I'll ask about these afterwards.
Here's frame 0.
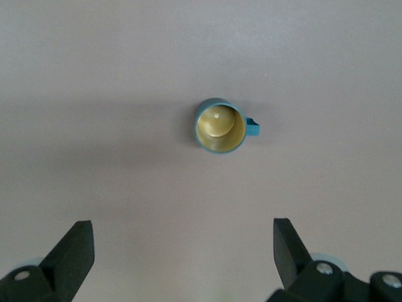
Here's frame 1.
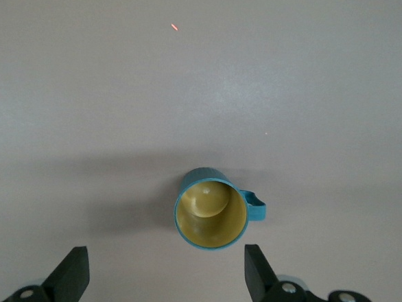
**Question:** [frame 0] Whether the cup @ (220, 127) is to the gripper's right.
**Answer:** yes

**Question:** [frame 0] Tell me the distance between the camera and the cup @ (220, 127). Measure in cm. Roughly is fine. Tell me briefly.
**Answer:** Maybe 57 cm.

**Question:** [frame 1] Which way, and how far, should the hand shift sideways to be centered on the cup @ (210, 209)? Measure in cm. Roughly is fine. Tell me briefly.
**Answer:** Just about 5 cm to the right.

